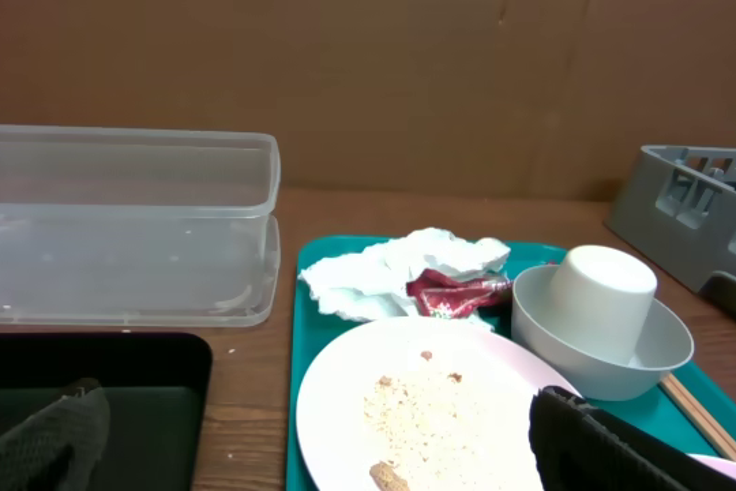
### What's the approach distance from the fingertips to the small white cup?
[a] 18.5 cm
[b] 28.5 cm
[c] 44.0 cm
[a] 18.5 cm

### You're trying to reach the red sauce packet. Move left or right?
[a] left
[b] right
[b] right

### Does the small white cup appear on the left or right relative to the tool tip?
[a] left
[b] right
[b] right

